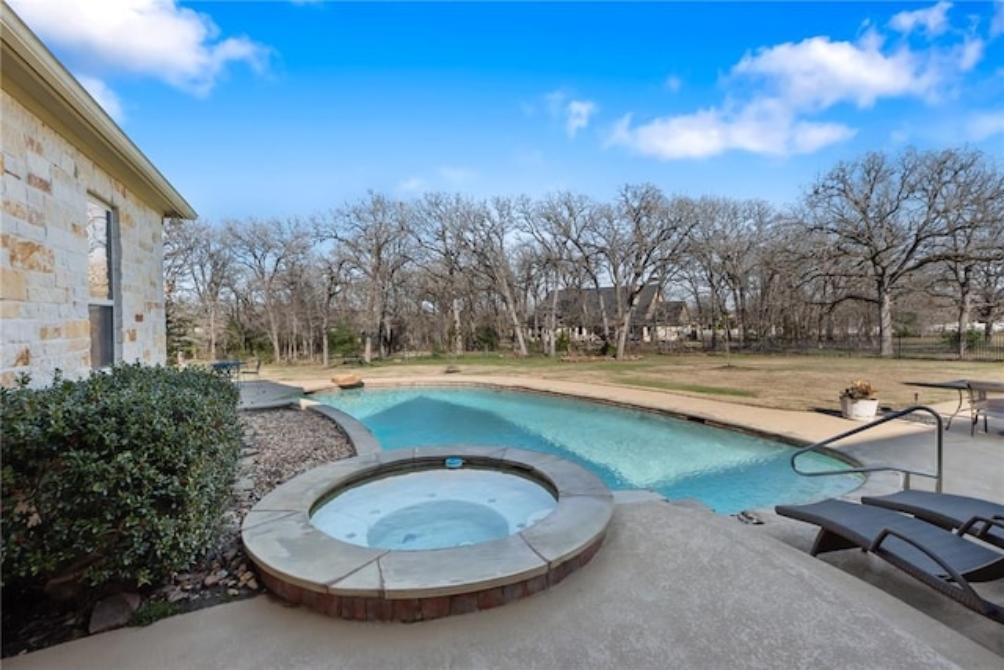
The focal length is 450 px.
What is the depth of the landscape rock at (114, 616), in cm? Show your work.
Edges: (89, 619), (140, 605)
Actual span ≈ 25.2 cm
Span in the image = √((140 − 89)² + (619 − 605)²) = 53 px
Depth = focal length × actual span / span in the image = 450 × 25.2 / 53 = 214.0 cm
